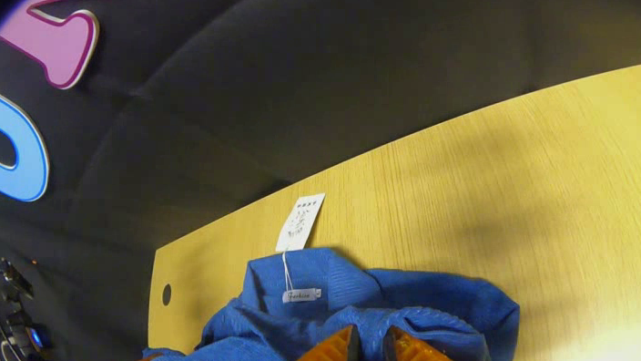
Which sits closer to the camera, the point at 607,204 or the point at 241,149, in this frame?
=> The point at 607,204 is in front.
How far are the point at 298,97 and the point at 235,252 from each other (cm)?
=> 29 centimetres or so.
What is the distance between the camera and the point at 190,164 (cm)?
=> I'd estimate 37 centimetres.
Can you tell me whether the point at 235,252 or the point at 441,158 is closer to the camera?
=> The point at 441,158 is closer.
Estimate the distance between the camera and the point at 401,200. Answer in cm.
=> Looks like 29 centimetres.
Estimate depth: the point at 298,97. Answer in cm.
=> The depth is 28 centimetres.
